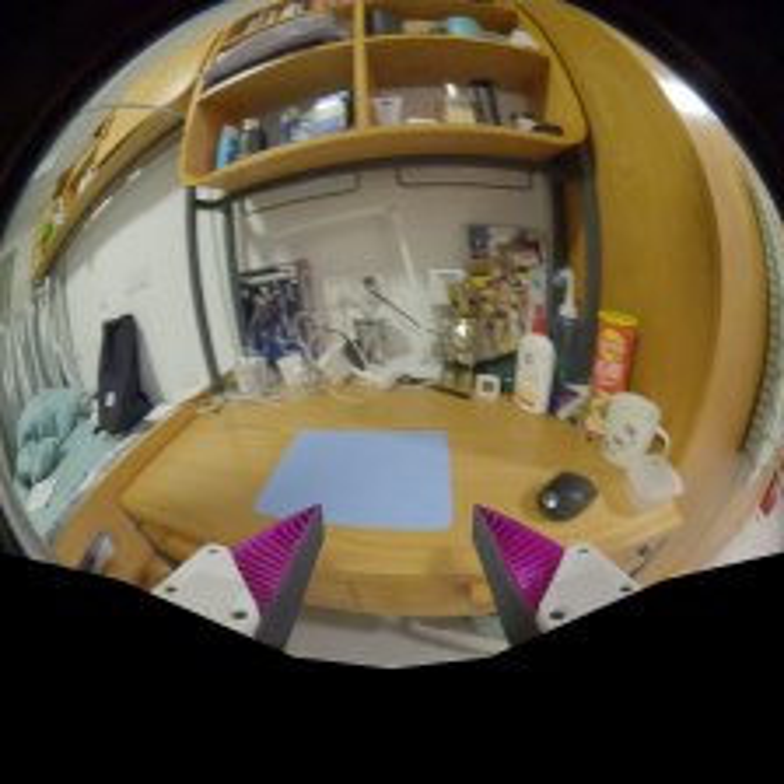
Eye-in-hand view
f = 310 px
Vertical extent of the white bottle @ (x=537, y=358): 13.9 centimeters.
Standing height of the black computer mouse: 4.0 centimeters.
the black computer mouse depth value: 29.5 centimeters.
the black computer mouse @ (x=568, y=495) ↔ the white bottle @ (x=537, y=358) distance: 26.9 centimeters.
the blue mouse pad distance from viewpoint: 42.2 centimeters.
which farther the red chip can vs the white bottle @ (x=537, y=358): The white bottle.
